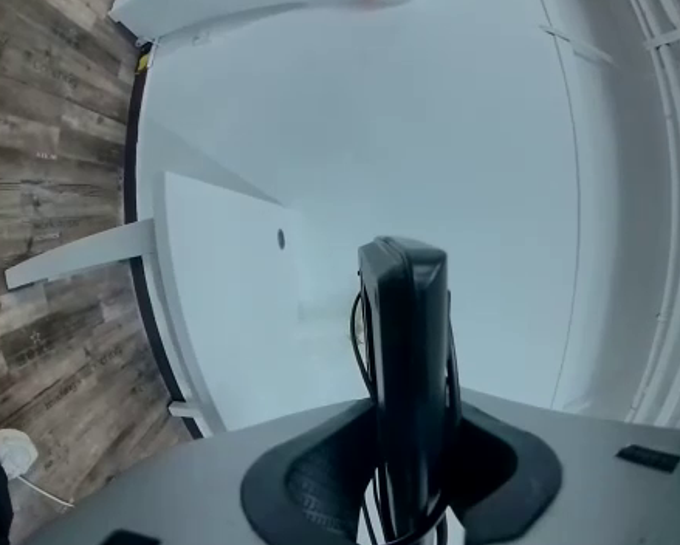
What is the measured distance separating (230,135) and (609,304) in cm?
250.3

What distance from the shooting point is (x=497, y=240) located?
91.0 centimetres

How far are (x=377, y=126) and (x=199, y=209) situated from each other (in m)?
0.767

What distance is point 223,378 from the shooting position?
38.1 centimetres

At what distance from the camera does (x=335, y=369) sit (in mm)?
1013

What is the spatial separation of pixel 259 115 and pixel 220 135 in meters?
0.171

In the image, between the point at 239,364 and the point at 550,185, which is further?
the point at 550,185

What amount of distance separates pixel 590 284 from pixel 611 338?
72.6 cm

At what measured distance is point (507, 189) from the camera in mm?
866

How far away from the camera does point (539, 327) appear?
3.274 ft

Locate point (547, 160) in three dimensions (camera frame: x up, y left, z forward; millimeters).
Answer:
(605, -1031, 827)

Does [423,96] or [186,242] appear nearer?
[186,242]

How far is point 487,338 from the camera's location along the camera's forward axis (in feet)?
3.286

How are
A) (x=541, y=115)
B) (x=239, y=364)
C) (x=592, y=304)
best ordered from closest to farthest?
(x=239, y=364), (x=541, y=115), (x=592, y=304)

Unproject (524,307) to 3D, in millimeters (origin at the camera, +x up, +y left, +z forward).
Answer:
(-191, -956, 973)

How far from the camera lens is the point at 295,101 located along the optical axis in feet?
2.702

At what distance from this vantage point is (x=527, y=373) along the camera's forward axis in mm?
1058

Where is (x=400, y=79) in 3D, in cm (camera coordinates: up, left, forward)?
(81.4, -20.7, 79.5)

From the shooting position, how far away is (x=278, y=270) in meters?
0.763

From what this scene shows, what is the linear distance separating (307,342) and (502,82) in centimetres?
153.9

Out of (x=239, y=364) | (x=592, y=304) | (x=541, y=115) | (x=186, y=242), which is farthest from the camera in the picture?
(x=592, y=304)

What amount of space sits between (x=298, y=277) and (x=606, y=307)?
6.759 feet

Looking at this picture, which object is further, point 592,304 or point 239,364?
point 592,304
